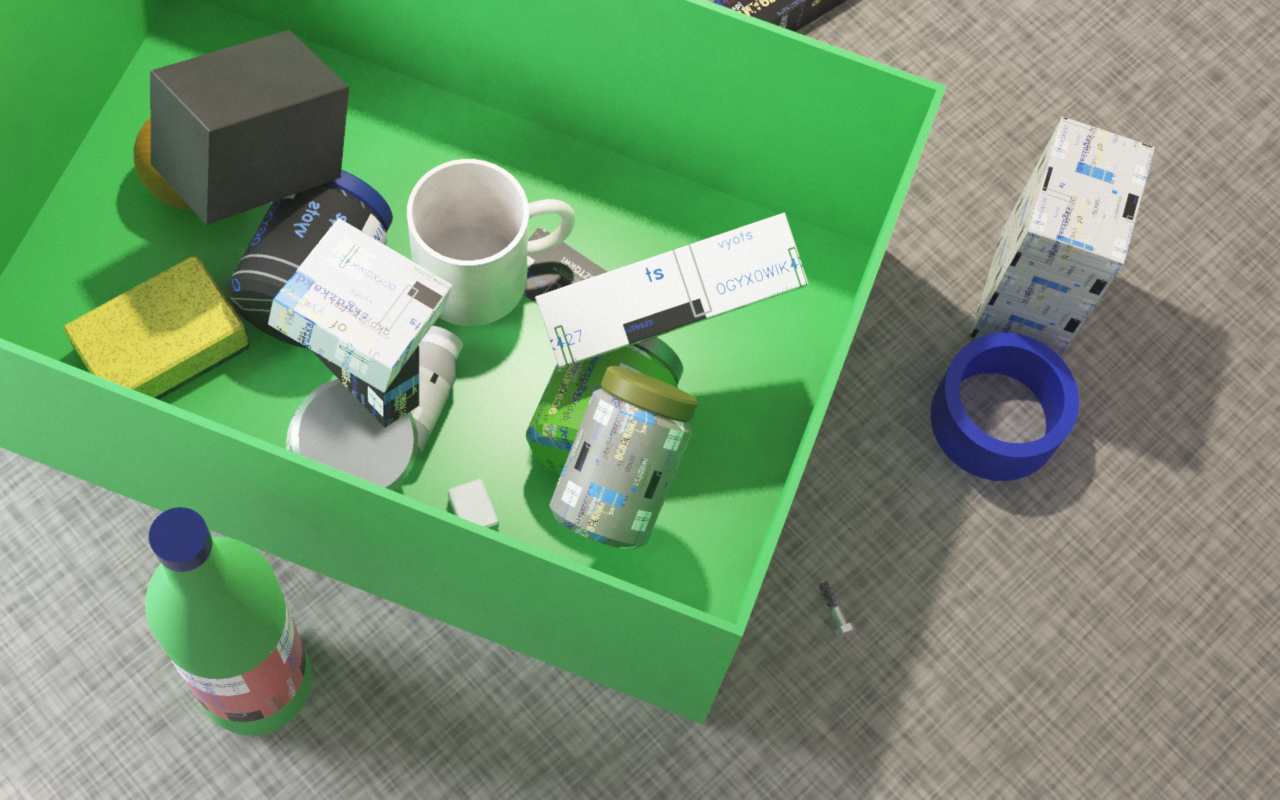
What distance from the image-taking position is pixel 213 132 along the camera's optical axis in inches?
44.38

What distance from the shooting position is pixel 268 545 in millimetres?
1206

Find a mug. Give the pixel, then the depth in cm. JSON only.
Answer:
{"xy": [474, 229], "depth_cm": 132.7}

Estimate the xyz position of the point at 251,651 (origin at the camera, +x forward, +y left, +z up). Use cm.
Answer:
(101.2, 22.3, -14.5)

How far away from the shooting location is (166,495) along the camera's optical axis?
3.902 ft

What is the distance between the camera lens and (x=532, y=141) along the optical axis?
1366 millimetres

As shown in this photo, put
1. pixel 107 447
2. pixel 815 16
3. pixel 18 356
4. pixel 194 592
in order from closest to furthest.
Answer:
pixel 194 592 → pixel 18 356 → pixel 107 447 → pixel 815 16

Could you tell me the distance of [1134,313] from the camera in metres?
1.345

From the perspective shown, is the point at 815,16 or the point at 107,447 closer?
the point at 107,447

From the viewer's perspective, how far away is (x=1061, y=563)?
1.261 m

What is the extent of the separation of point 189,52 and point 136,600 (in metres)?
0.444

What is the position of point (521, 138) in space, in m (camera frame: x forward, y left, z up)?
(1.367, 0.092, 0.203)

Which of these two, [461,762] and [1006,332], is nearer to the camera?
[461,762]

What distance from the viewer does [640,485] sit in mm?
1117

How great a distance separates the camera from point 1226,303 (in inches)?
53.32

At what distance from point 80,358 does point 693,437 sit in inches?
17.38

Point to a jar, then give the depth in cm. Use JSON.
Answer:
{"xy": [624, 459], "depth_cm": 111.2}

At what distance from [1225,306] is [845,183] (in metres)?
0.319

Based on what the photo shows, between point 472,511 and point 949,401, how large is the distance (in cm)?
34.6
